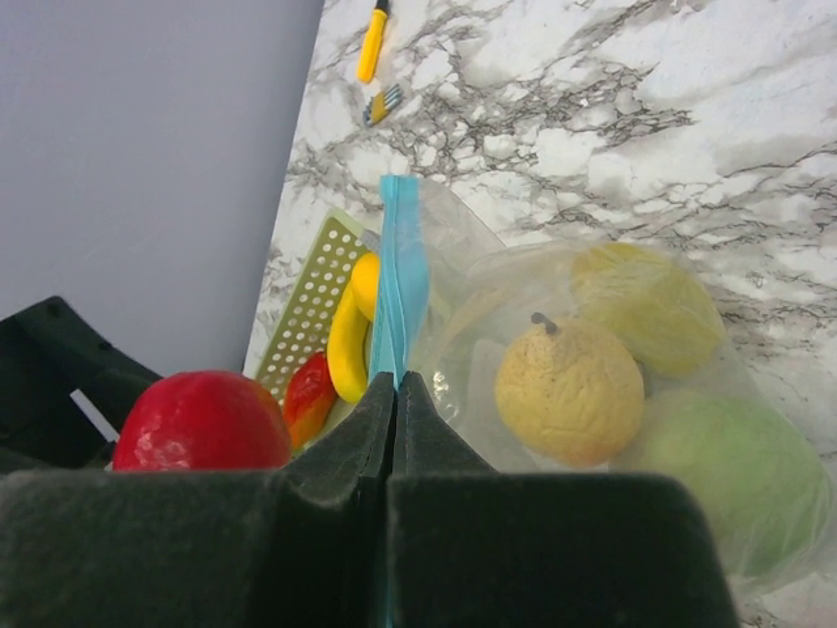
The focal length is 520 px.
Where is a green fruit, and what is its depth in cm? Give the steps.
Pixel: (756, 478)
Edges: (650, 399), (813, 547)
Span in pixels = √((813 - 650)² + (547 - 399)²) = 220 px
True span ≈ 10.5 cm
Depth = focal length × true span / span in pixels = 520 × 10.5 / 220 = 24.8 cm
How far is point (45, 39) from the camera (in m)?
0.573
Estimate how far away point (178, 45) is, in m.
0.661
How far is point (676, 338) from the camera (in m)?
0.275
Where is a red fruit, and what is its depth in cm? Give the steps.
Pixel: (309, 398)
Edges: (287, 390), (328, 409)
Span in pixels = √((328 - 287)² + (409 - 390)²) = 45 px
True span ≈ 4.9 cm
Depth = focal length × true span / span in pixels = 520 × 4.9 / 45 = 56.6 cm
